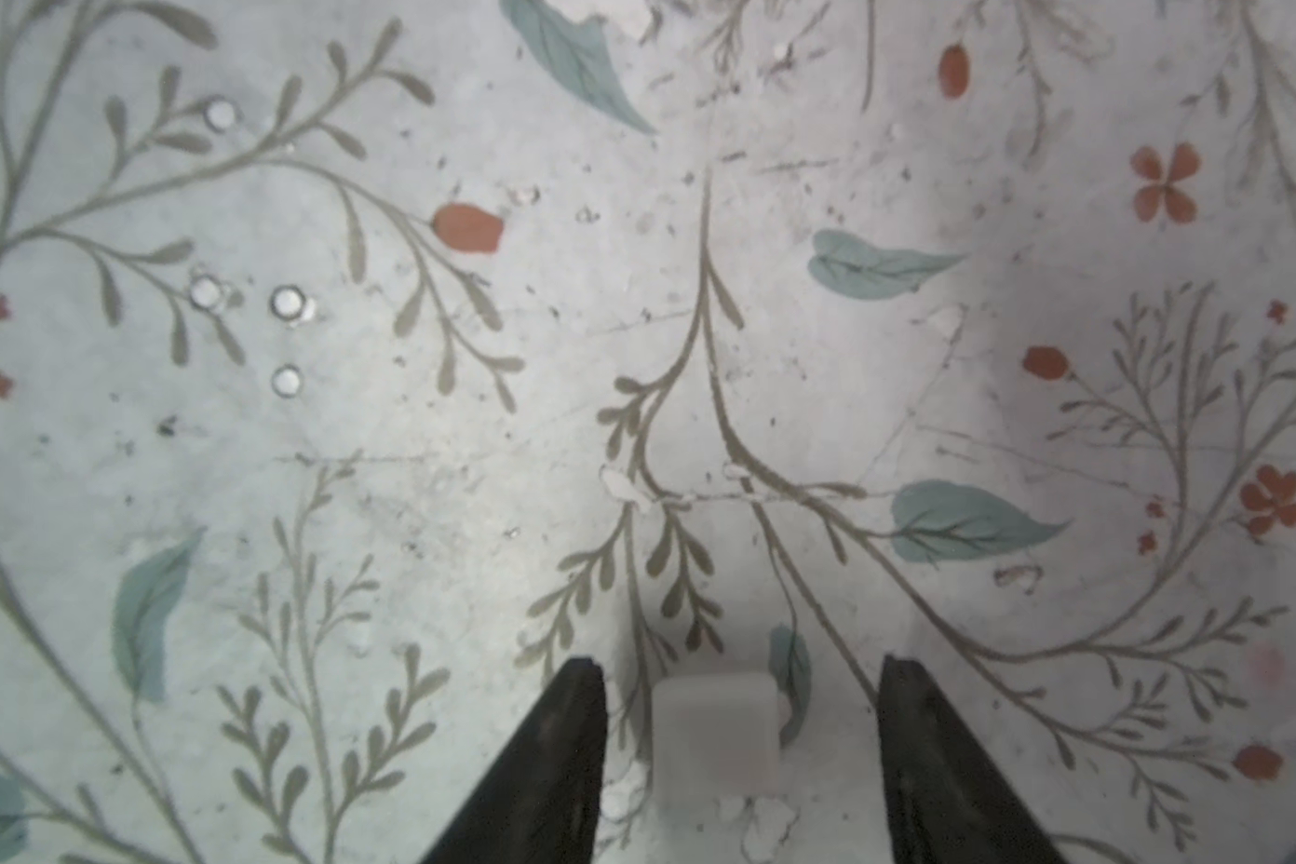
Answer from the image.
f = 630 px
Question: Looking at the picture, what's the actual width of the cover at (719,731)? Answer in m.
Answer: About 0.022 m.

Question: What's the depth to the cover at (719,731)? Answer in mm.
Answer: About 109 mm.

